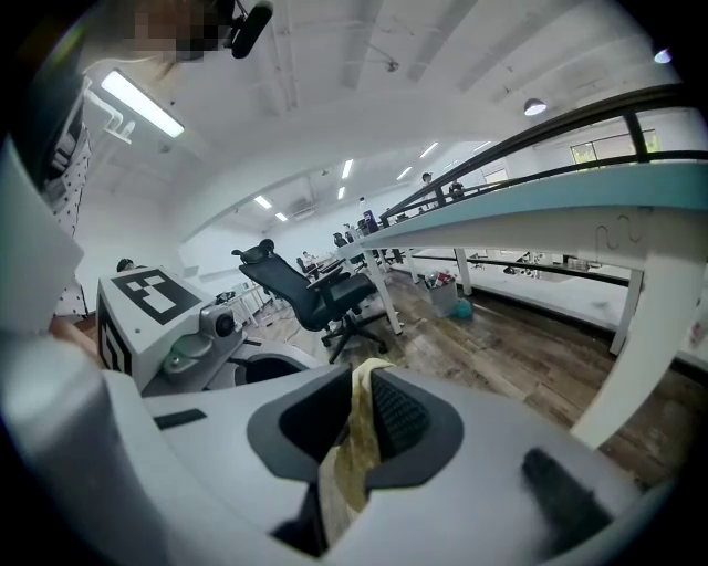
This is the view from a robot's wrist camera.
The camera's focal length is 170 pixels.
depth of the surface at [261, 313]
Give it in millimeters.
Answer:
4041 millimeters.
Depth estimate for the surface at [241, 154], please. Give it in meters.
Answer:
1.924 meters.
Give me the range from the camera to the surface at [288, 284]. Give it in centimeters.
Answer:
116.6 centimeters.
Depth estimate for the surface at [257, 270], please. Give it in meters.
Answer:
1.029 meters.
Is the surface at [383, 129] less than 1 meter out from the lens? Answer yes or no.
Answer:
No.
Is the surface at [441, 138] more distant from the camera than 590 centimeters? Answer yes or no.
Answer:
No.
